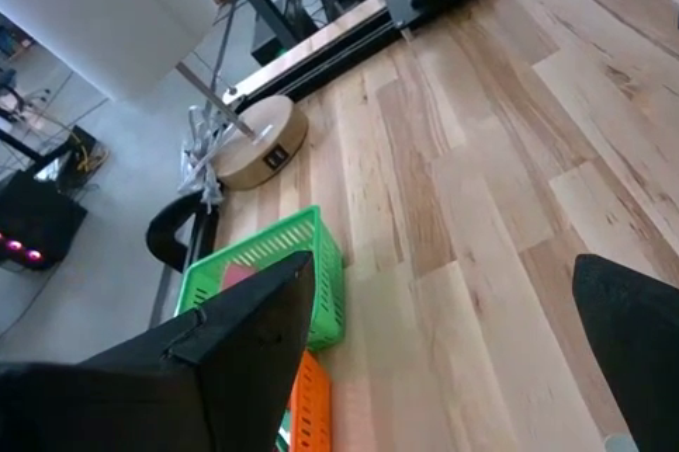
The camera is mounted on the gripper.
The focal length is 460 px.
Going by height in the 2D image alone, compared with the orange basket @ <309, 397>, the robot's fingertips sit higher.
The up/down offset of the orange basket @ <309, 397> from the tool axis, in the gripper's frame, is 17.1 cm down.
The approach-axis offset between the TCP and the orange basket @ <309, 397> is 14.5 cm.
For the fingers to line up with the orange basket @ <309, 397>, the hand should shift 7.7 cm to the left.
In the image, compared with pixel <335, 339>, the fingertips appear higher.
